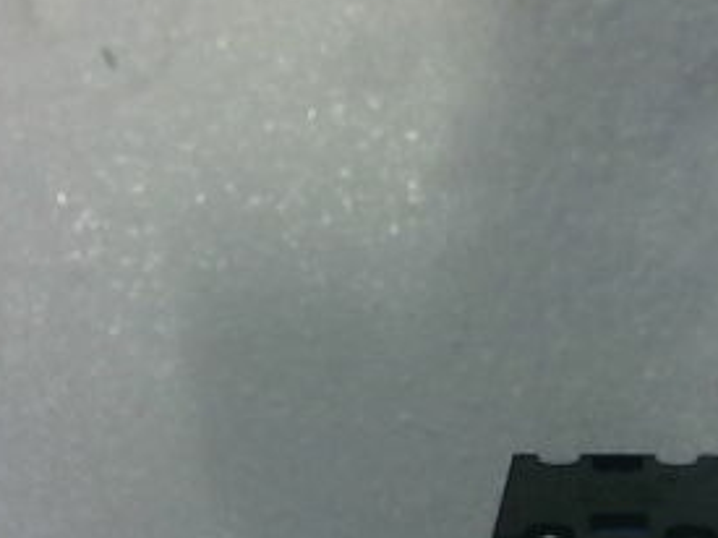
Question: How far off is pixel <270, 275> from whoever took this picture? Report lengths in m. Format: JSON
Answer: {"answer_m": 0.166}

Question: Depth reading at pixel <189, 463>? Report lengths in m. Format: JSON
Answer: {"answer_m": 0.172}

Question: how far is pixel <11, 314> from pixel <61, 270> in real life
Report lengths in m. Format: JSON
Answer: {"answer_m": 0.009}

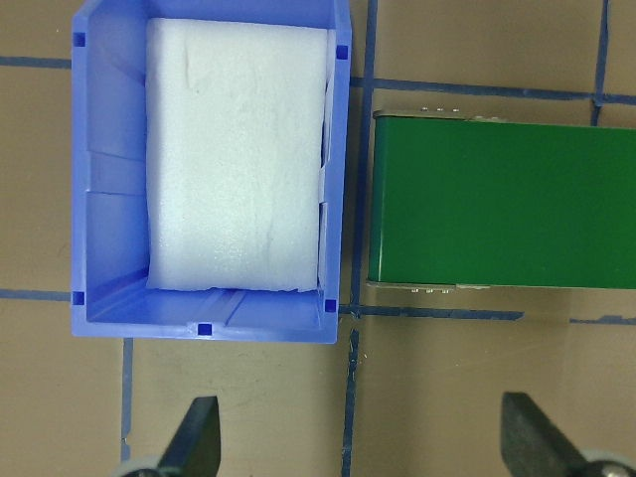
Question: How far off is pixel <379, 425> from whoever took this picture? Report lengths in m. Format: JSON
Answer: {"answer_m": 0.511}

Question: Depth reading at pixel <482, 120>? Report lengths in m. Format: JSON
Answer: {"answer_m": 0.414}

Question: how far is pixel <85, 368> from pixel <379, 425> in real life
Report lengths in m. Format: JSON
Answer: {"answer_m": 0.324}

